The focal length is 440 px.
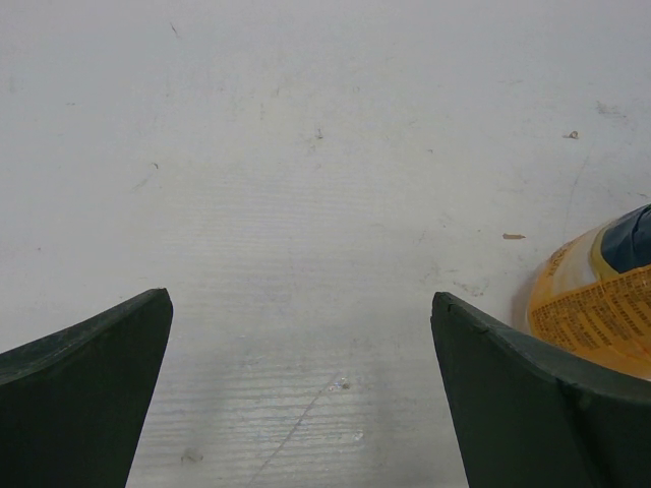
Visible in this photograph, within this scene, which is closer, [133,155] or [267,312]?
[267,312]

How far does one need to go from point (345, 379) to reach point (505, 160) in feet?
0.538

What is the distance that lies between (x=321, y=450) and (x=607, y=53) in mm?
335

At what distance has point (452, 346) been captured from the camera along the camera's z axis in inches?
5.03

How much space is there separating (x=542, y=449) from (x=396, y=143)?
21.2 centimetres

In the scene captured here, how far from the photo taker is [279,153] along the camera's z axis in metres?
0.256

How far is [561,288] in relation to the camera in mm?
177

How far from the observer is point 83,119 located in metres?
0.257

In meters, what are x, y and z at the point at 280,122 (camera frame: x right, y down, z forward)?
(-0.028, -0.074, 0.268)

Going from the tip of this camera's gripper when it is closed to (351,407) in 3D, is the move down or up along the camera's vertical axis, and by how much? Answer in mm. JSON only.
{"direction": "down", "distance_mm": 53}

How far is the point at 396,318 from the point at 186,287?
10.3 cm

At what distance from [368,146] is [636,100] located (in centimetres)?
19.2

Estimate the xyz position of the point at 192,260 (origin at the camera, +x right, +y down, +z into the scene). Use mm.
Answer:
(-67, 8, 220)

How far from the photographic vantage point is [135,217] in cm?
22.9

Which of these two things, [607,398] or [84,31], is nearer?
[607,398]

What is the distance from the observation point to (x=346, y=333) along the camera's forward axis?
20.8 cm

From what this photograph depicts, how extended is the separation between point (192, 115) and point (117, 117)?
0.146 ft

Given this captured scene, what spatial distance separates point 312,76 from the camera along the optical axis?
28.8cm

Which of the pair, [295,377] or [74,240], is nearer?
[295,377]

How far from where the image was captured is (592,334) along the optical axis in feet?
0.549

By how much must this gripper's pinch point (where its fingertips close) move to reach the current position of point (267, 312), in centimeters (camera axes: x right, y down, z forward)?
(-1.9, 1.4, 6.1)

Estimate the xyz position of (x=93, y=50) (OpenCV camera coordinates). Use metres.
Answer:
(-0.153, -0.128, 0.285)

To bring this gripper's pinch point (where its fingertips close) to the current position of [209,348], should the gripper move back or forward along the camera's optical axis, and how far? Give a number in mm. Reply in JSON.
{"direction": "forward", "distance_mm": 51}

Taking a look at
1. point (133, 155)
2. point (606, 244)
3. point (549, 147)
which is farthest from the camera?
point (549, 147)

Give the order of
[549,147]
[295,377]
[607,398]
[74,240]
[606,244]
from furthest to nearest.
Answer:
[549,147]
[74,240]
[295,377]
[606,244]
[607,398]

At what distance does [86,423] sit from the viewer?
9.4 cm

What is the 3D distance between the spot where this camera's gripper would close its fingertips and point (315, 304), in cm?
6.6
